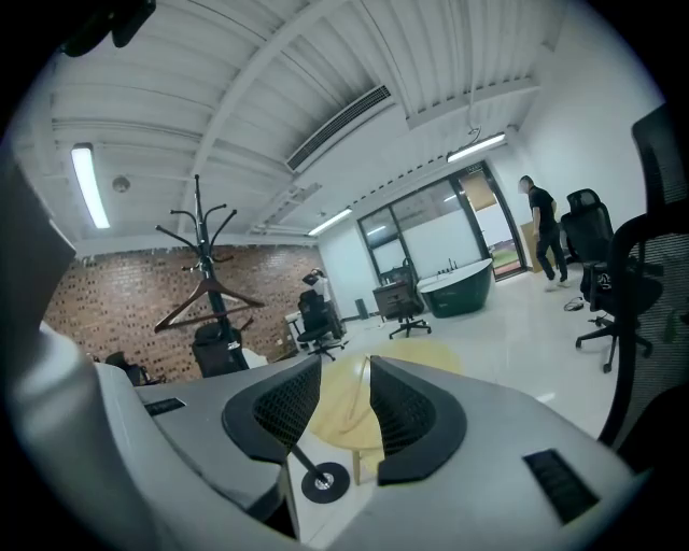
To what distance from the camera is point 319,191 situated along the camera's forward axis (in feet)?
10.618

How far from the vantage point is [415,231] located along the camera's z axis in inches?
178.56

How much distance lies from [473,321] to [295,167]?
3.766 m

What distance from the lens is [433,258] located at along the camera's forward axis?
4303 millimetres

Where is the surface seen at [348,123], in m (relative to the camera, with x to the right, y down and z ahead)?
(0.125, -1.874, 1.618)

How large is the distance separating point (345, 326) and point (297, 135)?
4.530 metres

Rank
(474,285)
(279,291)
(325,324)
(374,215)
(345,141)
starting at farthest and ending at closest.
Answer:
(374,215)
(279,291)
(325,324)
(474,285)
(345,141)

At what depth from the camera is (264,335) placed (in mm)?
3470

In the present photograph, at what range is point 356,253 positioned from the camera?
17.450 ft

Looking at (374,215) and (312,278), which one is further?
(374,215)

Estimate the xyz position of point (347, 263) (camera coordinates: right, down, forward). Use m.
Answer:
(0.300, -0.355, 5.529)

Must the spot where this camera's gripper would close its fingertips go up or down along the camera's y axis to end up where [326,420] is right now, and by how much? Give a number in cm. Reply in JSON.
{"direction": "down", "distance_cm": 47.5}

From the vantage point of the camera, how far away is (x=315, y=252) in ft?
19.398

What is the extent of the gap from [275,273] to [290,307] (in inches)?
38.96

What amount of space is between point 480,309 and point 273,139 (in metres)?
4.504

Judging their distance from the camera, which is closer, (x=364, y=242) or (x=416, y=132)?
(x=416, y=132)

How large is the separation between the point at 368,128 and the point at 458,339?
322.6 centimetres

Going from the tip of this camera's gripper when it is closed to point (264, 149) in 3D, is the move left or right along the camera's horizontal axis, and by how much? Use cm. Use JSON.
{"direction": "left", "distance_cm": 111.1}

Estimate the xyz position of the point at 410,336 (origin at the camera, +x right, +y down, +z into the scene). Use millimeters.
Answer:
(1320, 1145, 2747)

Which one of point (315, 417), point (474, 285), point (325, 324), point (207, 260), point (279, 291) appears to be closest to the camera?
point (315, 417)

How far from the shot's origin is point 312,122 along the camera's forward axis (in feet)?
5.986

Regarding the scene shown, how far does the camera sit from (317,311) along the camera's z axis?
3.548 meters

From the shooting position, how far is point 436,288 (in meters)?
2.810

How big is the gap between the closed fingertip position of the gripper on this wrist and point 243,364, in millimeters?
867

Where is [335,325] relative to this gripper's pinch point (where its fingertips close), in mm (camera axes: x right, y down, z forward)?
(-64, 1203, 3755)

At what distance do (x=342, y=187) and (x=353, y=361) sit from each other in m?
3.962

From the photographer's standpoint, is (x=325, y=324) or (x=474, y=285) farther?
(x=325, y=324)
